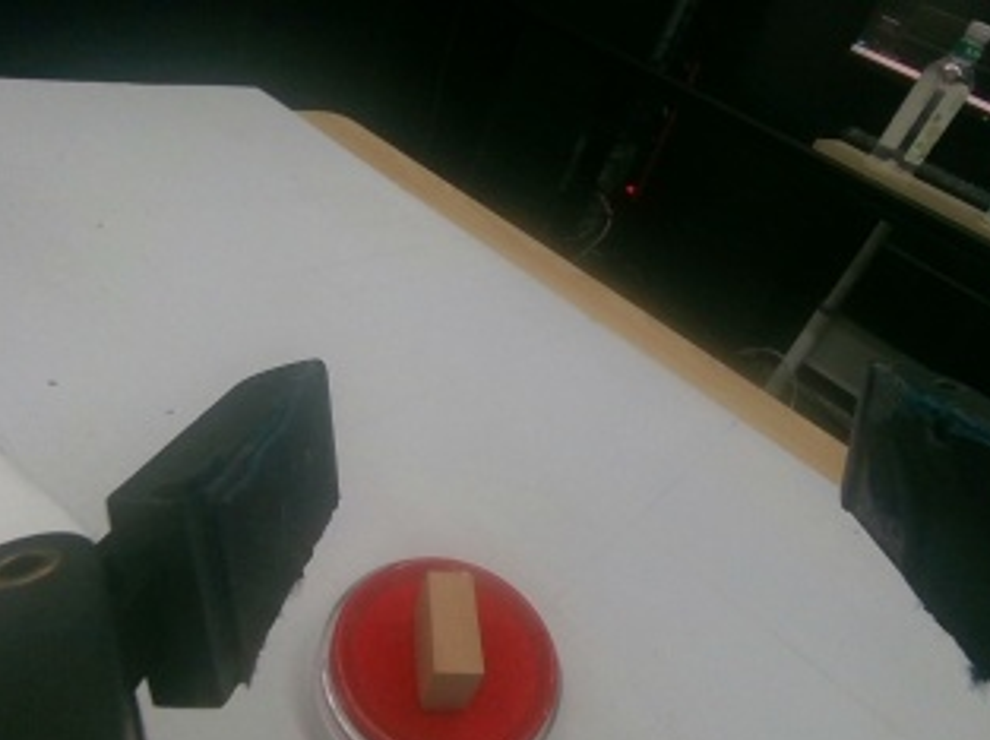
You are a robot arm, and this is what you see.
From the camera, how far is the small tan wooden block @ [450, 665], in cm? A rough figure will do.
19
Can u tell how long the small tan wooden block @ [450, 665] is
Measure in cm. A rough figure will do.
4
